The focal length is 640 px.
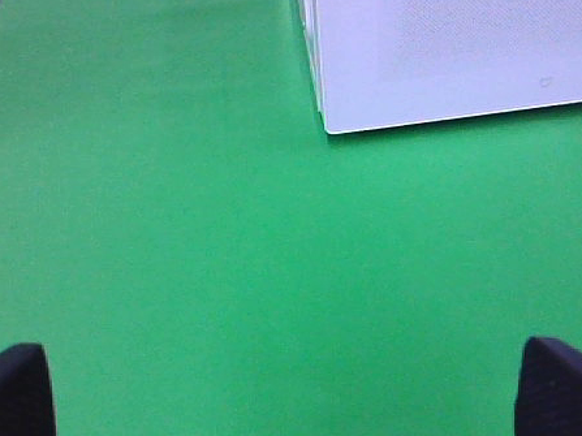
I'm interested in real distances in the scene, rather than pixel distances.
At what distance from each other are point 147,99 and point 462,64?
0.293 m

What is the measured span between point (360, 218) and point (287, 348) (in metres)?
0.123

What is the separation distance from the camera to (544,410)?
11.1 centimetres

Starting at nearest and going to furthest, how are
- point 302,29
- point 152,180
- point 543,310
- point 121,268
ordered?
point 543,310
point 121,268
point 152,180
point 302,29

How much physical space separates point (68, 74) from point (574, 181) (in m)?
0.484

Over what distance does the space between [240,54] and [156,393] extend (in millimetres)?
372

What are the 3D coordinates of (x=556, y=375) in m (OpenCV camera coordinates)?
(0.043, 0.026, 0.106)

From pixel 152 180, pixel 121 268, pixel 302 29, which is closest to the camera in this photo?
pixel 121 268

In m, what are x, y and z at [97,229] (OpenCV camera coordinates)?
(-0.152, 0.009, 0.504)

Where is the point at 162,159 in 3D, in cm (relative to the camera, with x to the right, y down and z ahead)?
(-11.1, -5.1, 55.4)

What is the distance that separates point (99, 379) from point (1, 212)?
196 millimetres

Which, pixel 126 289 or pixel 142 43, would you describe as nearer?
pixel 126 289

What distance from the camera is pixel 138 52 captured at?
66.8 centimetres

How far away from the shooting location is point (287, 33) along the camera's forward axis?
0.666m

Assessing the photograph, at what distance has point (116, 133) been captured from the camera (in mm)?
584

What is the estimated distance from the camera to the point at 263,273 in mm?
458

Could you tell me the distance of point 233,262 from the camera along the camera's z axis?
0.468 metres

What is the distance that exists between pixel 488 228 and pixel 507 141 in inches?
3.81

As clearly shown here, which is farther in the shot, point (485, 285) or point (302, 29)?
point (302, 29)

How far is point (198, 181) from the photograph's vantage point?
531mm

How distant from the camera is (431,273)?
0.444 meters

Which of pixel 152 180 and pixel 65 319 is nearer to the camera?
pixel 65 319

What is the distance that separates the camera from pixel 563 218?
1.527 feet
